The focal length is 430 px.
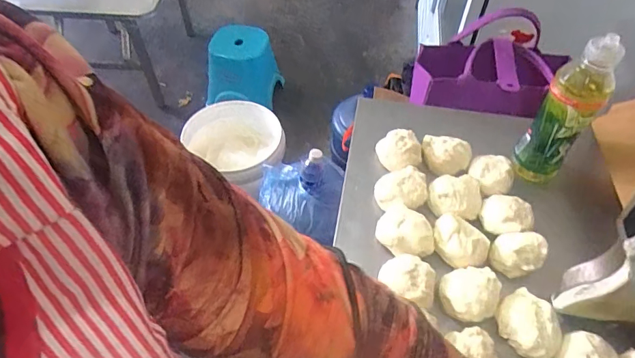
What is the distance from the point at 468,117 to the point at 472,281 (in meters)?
0.343

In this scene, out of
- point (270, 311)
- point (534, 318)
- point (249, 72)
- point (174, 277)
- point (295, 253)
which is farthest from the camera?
point (249, 72)

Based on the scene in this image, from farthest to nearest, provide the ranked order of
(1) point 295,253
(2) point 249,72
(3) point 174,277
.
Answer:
1. (2) point 249,72
2. (1) point 295,253
3. (3) point 174,277

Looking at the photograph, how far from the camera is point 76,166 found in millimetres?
169

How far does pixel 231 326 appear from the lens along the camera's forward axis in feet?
0.796

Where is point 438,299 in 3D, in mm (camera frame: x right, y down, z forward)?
(147, 147, 520)

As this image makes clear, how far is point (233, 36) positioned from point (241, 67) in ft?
0.593

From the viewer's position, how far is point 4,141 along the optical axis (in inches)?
5.93

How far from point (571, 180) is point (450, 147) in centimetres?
21.7

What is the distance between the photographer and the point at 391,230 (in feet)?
1.845

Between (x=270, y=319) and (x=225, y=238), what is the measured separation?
6.2cm

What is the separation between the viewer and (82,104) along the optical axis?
17.8cm

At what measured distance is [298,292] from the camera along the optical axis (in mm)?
276

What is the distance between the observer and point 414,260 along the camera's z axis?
1.787 feet

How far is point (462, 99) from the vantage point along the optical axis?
0.826m

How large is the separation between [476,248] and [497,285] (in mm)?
53

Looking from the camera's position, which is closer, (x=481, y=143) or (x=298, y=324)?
(x=298, y=324)

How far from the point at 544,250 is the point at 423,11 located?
2.178 m

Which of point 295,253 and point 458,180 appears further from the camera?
point 458,180

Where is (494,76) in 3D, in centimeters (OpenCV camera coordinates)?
(34.4, -19.9, 83.3)

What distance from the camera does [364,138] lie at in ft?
2.326

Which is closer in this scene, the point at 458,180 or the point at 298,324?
the point at 298,324

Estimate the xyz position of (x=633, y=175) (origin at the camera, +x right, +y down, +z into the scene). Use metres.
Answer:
(0.414, -0.005, 0.559)
